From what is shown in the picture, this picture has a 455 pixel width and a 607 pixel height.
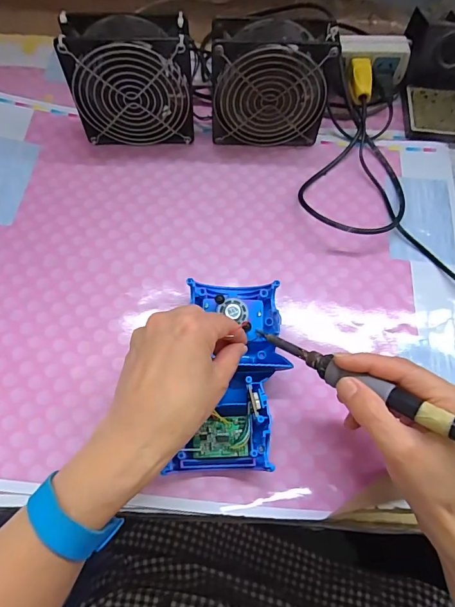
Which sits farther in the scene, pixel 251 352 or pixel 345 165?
pixel 345 165

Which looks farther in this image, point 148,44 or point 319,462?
point 148,44

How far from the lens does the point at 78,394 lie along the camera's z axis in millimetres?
342

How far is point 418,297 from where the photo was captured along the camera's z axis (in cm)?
39.3

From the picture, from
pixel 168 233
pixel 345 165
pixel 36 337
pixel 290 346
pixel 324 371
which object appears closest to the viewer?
pixel 324 371

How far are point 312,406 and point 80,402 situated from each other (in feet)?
0.65

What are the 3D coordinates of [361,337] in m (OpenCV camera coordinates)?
(0.125, 0.032, 0.374)

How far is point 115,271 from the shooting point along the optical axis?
0.39 m

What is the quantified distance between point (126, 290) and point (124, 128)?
18.6 centimetres

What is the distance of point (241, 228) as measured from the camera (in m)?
0.42

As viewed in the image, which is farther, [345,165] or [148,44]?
[345,165]

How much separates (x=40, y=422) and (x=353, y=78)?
19.14 inches

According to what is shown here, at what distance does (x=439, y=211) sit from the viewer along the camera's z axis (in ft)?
1.43

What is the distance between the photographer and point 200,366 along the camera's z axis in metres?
0.25

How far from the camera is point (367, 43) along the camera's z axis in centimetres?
47.4

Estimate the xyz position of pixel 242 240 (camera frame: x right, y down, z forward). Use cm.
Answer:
(1.6, -6.5, 41.3)

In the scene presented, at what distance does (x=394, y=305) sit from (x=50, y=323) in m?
0.33

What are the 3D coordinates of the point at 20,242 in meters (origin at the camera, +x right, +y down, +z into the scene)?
(-0.209, -0.062, 0.403)

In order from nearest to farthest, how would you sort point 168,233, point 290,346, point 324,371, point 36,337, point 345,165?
point 324,371 → point 290,346 → point 36,337 → point 168,233 → point 345,165

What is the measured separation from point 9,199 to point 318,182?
0.33m

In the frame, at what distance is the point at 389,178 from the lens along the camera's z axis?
44.7cm

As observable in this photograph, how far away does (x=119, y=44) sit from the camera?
1.192 ft

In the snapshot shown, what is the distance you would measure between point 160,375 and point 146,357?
17 mm
